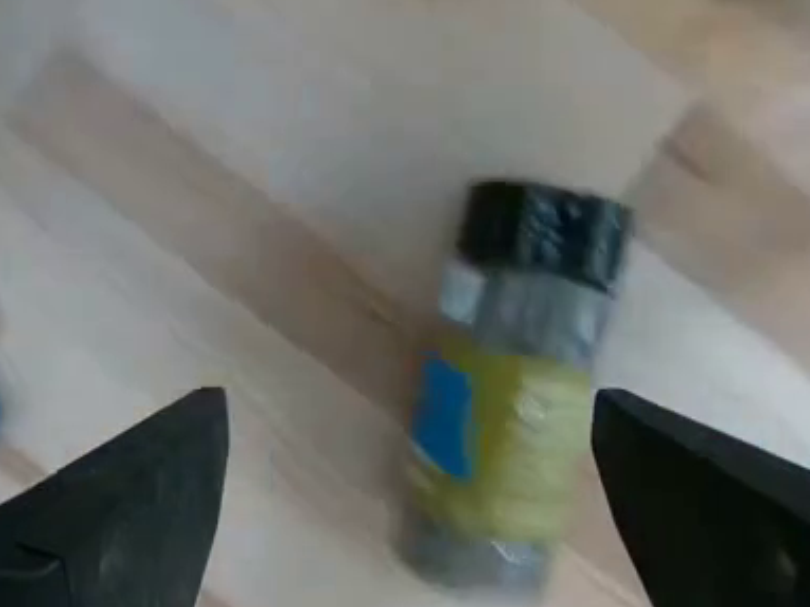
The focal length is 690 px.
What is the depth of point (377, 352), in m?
0.212
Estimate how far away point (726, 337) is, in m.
0.214
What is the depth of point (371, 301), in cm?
21.1
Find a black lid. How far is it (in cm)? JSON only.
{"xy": [544, 229], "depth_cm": 17.6}
